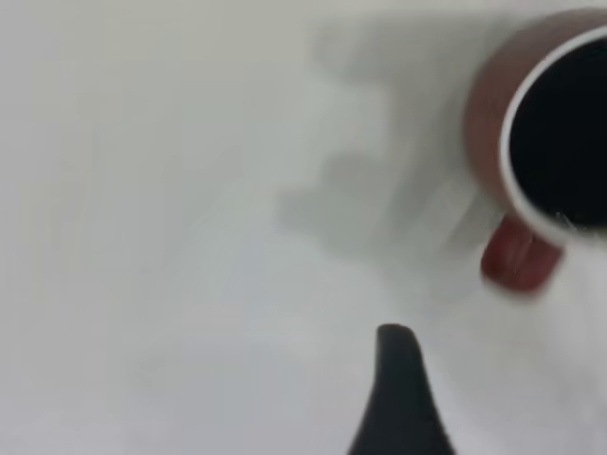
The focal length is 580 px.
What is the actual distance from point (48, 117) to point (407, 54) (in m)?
0.197

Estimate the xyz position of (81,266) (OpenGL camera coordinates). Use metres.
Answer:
(-0.136, -0.019, -0.349)

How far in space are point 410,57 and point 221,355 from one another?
202mm

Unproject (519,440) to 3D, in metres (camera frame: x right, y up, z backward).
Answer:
(0.120, -0.119, -0.337)

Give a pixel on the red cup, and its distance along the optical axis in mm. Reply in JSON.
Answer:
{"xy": [541, 161], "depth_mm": 275}

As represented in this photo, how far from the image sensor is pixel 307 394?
1.152ft

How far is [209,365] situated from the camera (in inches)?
14.03

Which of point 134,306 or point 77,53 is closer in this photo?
point 77,53

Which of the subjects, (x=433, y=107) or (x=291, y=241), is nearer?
(x=433, y=107)

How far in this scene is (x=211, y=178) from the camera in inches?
12.60

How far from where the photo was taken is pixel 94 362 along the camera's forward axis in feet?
1.210

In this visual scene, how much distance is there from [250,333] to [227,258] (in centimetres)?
4.8

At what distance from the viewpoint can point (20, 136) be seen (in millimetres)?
330

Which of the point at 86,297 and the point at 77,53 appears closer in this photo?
the point at 77,53

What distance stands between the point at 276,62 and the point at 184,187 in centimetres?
8.6

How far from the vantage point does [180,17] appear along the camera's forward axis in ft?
0.972

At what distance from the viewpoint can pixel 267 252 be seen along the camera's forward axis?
0.328 meters

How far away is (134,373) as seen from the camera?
36.7cm
